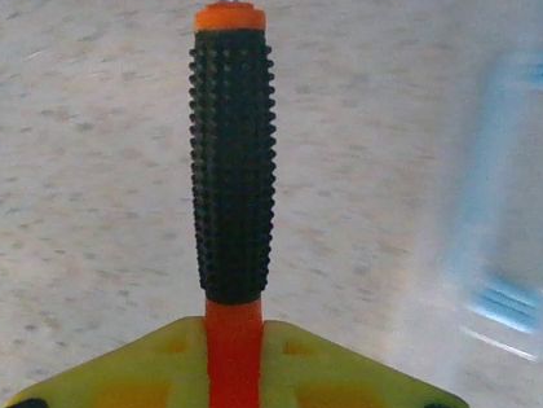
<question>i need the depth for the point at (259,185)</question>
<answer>7.6 cm</answer>
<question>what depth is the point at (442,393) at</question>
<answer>6.9 cm</answer>
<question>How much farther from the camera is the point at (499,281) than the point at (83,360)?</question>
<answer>5.2 cm</answer>
